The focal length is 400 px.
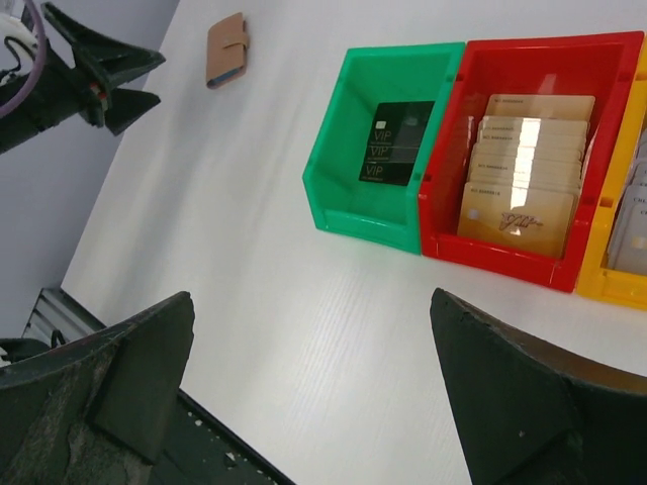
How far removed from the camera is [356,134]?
423 millimetres

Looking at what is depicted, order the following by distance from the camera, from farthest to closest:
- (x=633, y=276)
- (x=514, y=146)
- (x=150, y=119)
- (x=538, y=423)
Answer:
(x=150, y=119), (x=514, y=146), (x=633, y=276), (x=538, y=423)

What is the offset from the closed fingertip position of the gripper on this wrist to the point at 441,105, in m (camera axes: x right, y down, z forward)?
(0.102, -0.137, 0.180)

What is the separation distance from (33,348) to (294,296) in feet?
1.18

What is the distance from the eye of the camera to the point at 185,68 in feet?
2.27

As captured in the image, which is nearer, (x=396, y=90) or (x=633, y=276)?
(x=633, y=276)

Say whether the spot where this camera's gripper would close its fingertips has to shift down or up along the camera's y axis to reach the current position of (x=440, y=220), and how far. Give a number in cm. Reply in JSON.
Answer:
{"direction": "up", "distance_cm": 4.2}

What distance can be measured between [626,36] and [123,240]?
2.246 ft

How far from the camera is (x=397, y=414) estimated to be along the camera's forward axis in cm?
36.1

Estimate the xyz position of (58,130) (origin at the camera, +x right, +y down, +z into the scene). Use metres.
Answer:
(-0.486, -0.211, 0.718)

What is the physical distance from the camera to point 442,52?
340 millimetres

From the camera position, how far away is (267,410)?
0.44 m

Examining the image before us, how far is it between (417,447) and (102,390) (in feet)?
1.07

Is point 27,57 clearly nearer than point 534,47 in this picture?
No

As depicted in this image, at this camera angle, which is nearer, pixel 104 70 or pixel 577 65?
pixel 577 65

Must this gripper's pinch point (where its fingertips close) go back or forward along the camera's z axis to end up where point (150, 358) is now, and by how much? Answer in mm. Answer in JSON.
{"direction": "back", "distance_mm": 41}

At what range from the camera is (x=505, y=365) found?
0.301 ft

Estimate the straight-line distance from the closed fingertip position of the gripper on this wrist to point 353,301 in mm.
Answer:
270

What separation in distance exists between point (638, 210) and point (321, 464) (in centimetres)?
35.1

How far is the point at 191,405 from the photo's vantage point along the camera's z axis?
49.7 centimetres

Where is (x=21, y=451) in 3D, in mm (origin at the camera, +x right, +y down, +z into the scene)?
(-48, 32, 62)

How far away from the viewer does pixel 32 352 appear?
19.73 inches

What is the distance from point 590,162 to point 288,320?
0.32 meters

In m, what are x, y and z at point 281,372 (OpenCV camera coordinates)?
(-0.046, 0.140, 0.438)

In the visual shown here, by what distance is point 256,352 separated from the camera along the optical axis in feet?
1.52

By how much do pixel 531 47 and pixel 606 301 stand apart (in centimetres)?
20.5

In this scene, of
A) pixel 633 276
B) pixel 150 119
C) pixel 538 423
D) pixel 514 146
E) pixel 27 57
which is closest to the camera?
pixel 538 423
